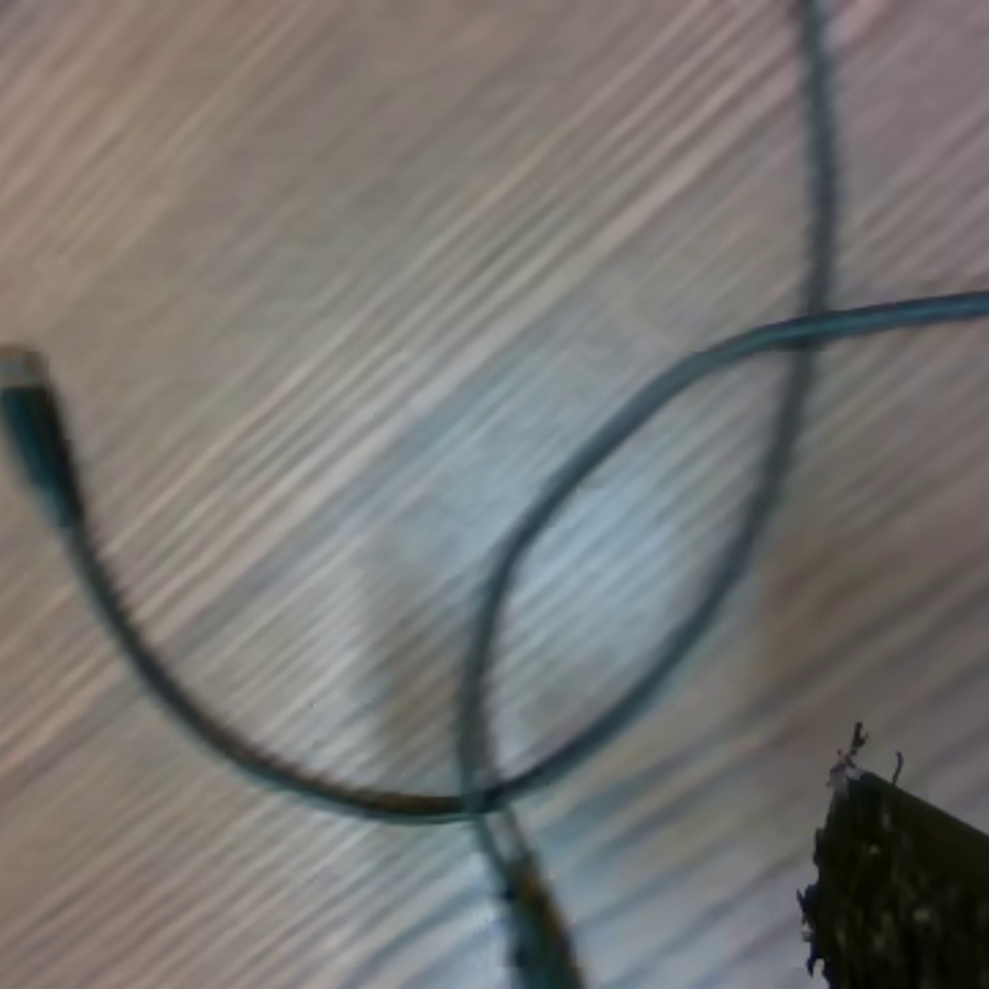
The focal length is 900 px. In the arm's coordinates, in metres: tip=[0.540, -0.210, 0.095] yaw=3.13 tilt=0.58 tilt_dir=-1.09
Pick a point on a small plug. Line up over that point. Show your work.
Small plug: pixel (26, 399)
Going straight down, the gripper lands at: (530, 691)
Error right in the image ≈ -0.131 m
Error up in the image ≈ 0.066 m
Image right, in the arm's axes = (cos(yaw), sin(yaw)) = (cos(3.13), sin(3.13)) = (-1.000, 0.012)
Image up, in the arm's axes = (-sin(yaw), cos(yaw)) = (-0.012, -1.000)
Move = error right * image right + error up * image up = -0.131 * (-1.000, 0.012) + 0.066 * (-0.012, -1.000) = (0.130, -0.068) m
New position = tip + move = (0.540, -0.210) + (0.130, -0.068) = (0.670, -0.278) m
Length of the move = sqrt(0.130^2 + (-0.068)^2) = 0.147 m
Lined up before the move (within 0.02 m)? 0.147 >= 0.02, so no
